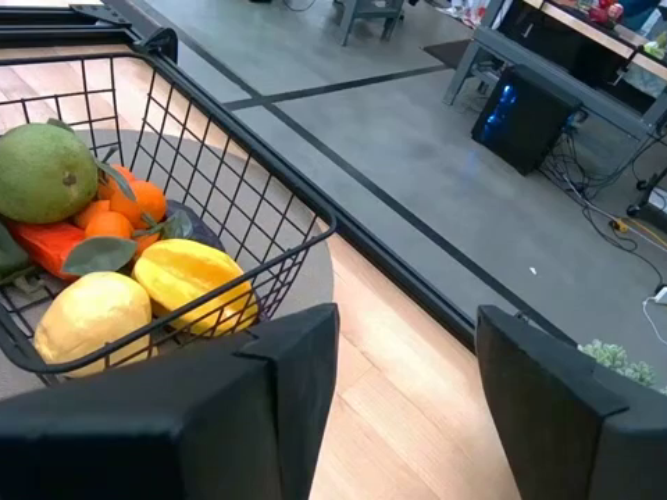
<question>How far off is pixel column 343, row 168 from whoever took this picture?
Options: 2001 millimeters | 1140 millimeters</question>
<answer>2001 millimeters</answer>
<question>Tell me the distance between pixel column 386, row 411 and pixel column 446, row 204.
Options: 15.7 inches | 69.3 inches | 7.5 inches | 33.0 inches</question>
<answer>69.3 inches</answer>
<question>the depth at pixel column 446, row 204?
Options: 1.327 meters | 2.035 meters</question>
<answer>2.035 meters</answer>
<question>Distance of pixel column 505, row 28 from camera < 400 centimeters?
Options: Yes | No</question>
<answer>Yes</answer>
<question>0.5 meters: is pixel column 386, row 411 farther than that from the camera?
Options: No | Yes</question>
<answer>No</answer>
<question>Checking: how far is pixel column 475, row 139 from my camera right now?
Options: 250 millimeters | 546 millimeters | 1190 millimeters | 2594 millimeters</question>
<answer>2594 millimeters</answer>
